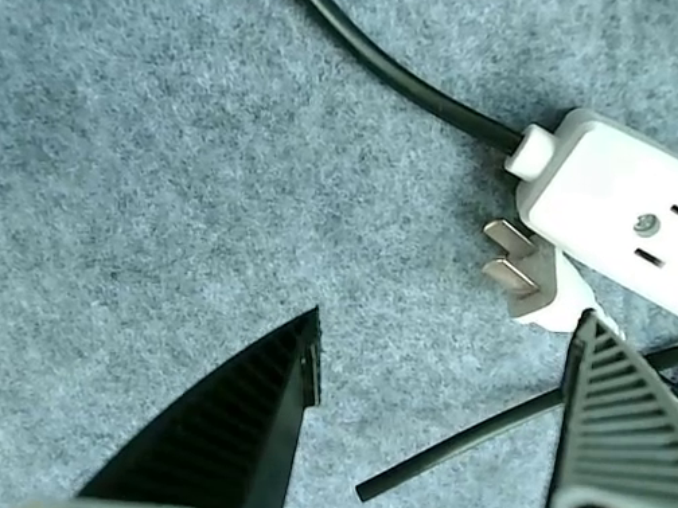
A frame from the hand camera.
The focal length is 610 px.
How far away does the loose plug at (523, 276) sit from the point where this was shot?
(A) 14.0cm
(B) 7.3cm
A
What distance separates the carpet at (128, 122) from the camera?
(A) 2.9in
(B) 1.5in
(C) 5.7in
C
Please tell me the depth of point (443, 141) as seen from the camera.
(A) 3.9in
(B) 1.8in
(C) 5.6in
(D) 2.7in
C
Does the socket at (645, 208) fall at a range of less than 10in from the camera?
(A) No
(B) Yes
B
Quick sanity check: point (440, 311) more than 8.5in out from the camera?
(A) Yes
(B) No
B
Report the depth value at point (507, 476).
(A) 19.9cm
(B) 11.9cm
A
